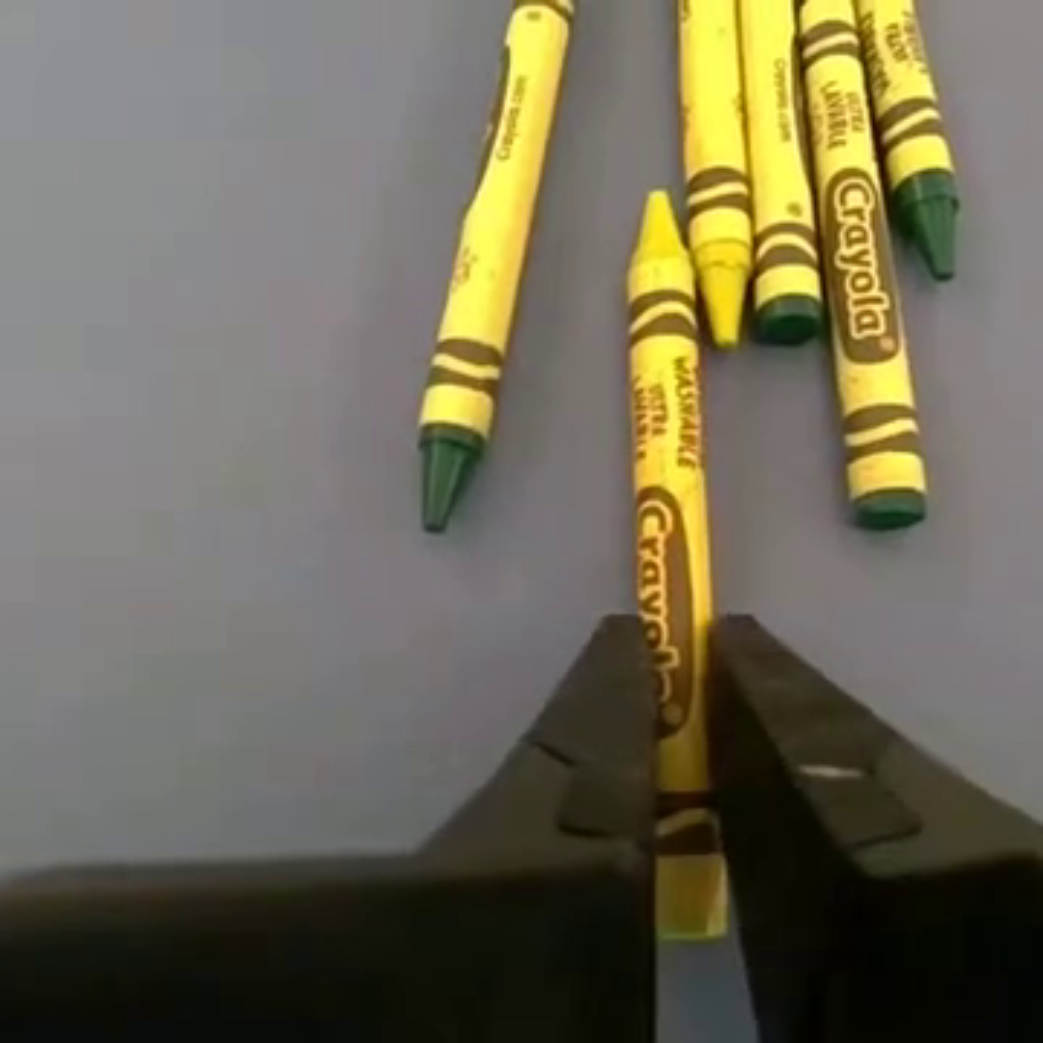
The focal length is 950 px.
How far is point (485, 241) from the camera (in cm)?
12.0
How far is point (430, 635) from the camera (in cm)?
11.2
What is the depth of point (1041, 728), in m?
0.111
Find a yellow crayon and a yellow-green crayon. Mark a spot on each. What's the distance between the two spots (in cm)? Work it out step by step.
Yellow crayon: at (664, 328), depth ≈ 11.7 cm
Yellow-green crayon: at (491, 250), depth ≈ 12.0 cm
Offset in the image plane ≈ 2.4 cm
Depth offset = 12.0 - 11.7 = 0.3 cm
Straight-line distance = √(offset in the image plane² + depth offset²) = √(2.4² + 0.3²) = 2.4 cm
